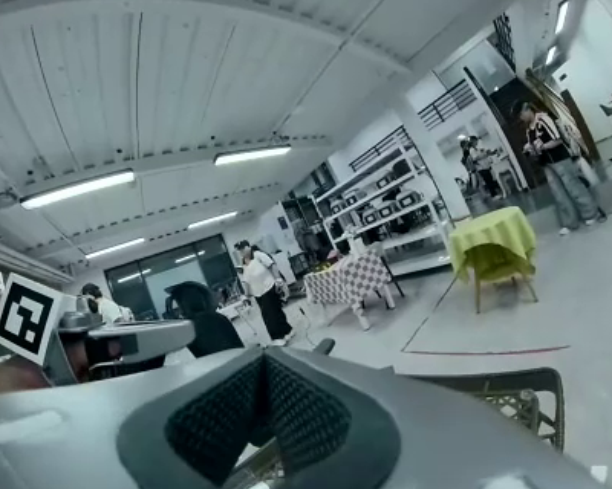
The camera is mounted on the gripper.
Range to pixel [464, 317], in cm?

I'd estimate 184.0cm.

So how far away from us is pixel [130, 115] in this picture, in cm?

Its depth is about 159.4cm.

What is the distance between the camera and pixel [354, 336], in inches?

Around 97.4in.

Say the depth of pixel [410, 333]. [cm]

About 202.8cm.

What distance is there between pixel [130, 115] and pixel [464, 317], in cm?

Best guess: 354.9cm.

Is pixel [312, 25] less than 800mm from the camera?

no

